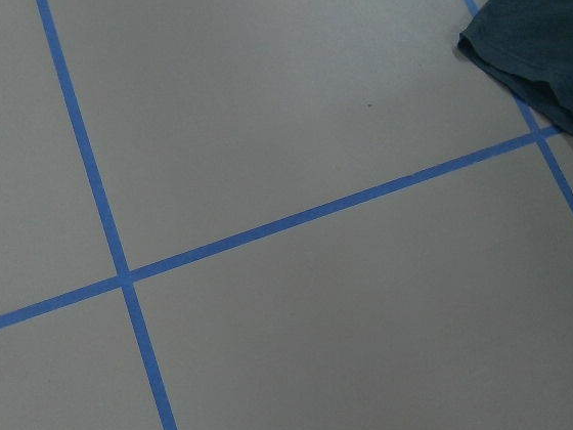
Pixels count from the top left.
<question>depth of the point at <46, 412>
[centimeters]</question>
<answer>~36.6 cm</answer>
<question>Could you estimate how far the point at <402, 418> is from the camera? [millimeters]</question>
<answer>~392 mm</answer>
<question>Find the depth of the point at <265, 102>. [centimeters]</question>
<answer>~44.6 cm</answer>
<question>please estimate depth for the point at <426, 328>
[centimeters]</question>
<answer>~41.1 cm</answer>
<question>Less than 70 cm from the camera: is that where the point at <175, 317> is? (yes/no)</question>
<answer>yes</answer>
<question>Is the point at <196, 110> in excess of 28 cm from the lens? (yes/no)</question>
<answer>yes</answer>
